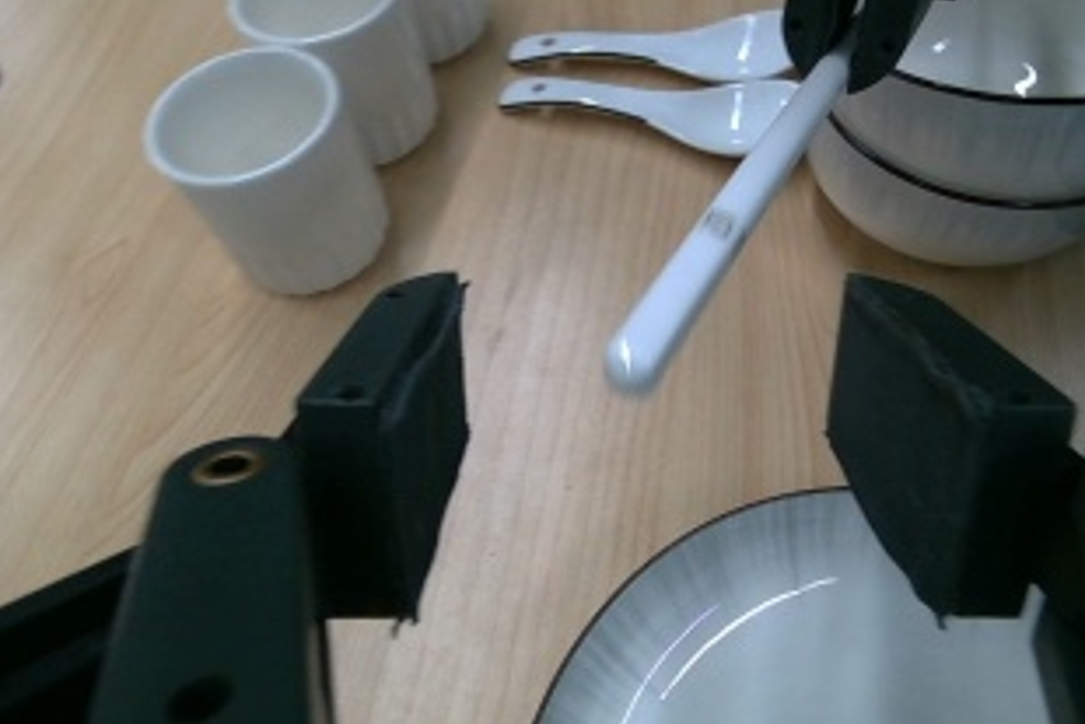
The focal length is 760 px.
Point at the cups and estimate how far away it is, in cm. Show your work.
Position in the image: (271, 169)
Endpoints: (212, 223), (348, 108)
Size in the image = sqrt((348 - 212)**2 + (223 - 108)**2) = 178 px
Real size ~ 5.7 cm
Depth = focal length * real size / size in the image = 760 * 5.7 / 178 = 24.3 cm
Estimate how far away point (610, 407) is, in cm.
25.7
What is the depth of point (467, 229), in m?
0.299
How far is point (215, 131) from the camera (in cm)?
26.3
